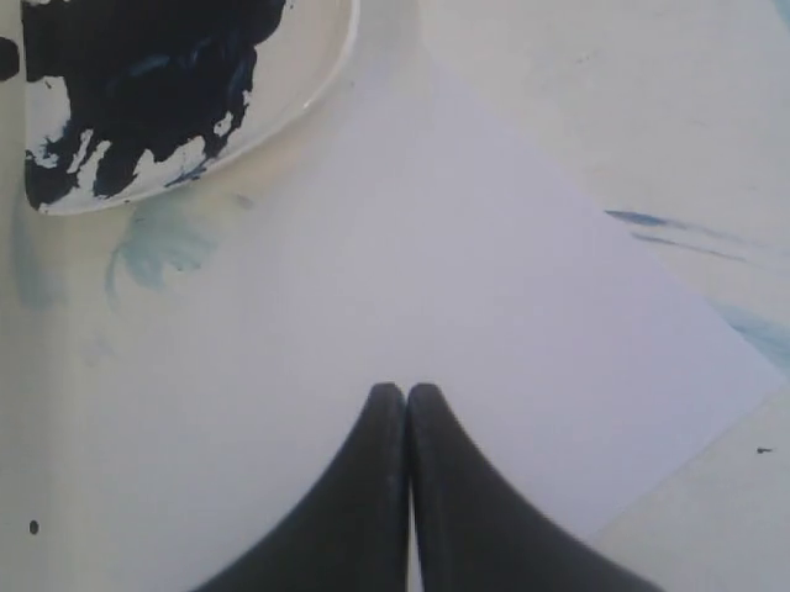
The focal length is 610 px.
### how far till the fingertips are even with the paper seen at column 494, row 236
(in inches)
The paper seen at column 494, row 236: 5.0 inches.

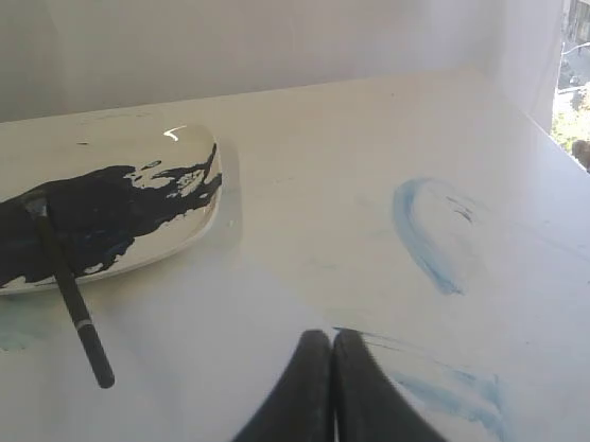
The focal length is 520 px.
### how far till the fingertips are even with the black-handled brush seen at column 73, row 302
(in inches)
The black-handled brush seen at column 73, row 302: 8.3 inches.

